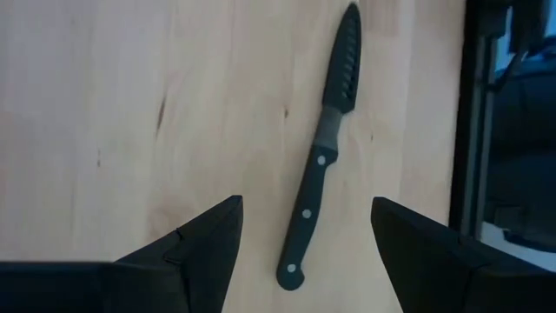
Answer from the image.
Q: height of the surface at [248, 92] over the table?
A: 0.0 cm
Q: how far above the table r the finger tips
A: 9.9 cm
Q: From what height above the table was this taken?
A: 20.5 cm
